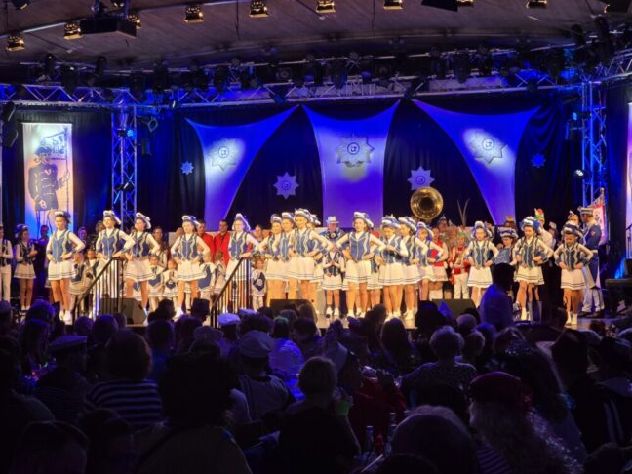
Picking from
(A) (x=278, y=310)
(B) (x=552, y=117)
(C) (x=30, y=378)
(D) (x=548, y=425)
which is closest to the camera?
(D) (x=548, y=425)

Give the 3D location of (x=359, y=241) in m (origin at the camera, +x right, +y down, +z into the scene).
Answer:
(0.87, 0.09, 19.80)

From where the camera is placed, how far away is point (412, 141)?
23470mm

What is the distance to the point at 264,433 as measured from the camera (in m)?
5.10

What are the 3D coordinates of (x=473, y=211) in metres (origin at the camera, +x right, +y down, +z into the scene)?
(3.65, -0.60, 22.89)

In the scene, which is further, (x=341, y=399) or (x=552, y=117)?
(x=552, y=117)

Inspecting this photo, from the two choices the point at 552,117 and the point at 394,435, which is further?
the point at 552,117

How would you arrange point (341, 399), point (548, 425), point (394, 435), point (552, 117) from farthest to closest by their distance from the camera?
point (552, 117) > point (341, 399) > point (548, 425) > point (394, 435)

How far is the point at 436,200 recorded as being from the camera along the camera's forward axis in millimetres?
22542

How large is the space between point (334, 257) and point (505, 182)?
5.03m

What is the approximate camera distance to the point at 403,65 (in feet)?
69.0

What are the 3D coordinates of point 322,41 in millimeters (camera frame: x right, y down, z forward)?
(139, -4286, 21641)

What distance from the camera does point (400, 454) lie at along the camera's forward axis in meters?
2.65

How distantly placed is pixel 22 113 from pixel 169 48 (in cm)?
410

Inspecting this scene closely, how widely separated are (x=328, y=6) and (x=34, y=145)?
382 inches

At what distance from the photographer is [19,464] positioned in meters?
3.11

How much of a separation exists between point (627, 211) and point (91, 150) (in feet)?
41.4

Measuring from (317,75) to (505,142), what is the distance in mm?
4605

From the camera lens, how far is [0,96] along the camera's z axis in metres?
22.6

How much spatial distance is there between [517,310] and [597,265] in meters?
1.93

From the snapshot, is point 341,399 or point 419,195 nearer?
point 341,399

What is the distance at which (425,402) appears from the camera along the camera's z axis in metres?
4.46

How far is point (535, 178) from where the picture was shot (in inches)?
880
